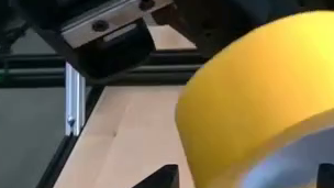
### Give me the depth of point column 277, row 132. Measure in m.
0.071 m

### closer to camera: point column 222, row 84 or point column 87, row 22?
point column 222, row 84

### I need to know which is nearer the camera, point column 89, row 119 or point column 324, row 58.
point column 324, row 58

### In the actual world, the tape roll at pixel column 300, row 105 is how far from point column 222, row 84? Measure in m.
0.019 m

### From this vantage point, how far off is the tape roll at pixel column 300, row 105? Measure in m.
0.070 m

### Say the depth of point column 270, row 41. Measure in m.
0.076 m

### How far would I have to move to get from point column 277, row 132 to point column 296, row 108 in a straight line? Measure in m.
0.006 m

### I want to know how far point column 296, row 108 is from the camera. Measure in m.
0.070 m

